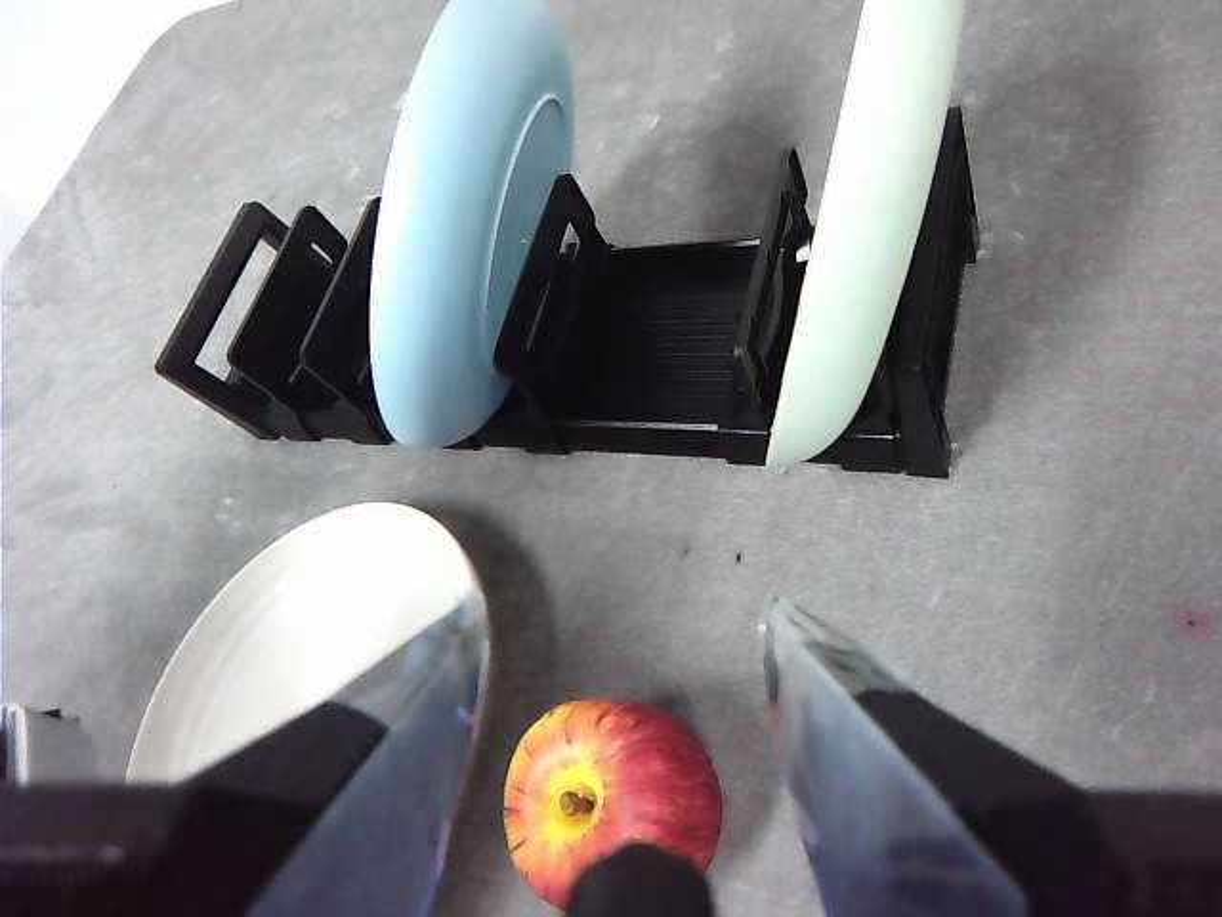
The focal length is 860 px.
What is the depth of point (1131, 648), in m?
0.287
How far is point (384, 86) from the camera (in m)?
0.667
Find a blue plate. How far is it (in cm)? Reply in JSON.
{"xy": [482, 148], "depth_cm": 29.2}
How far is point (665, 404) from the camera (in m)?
0.409
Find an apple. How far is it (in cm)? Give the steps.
Location: (608, 774)
Edge pixels: (505, 820), (712, 766)
Size in pixels = √((712 − 505)² + (820 − 766)²) = 214 px
Actual size ≈ 7.1 cm
Distance = focal length × actual size ÷ size in pixels = 860 × 7.1 ÷ 214 = 28.5 cm
